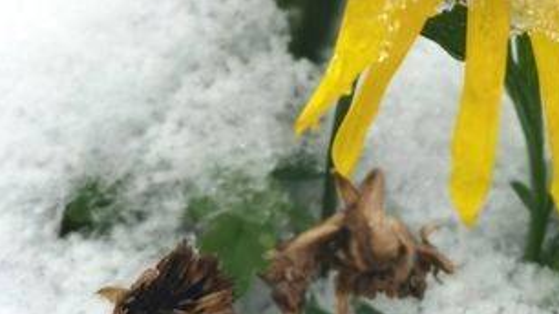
Edge to edge, the withered brown flower near column 355, row 252 spans 1.1 centimetres.
The distance from the camera to the withered brown flower near column 355, row 252 comes out to 17.5 centimetres.
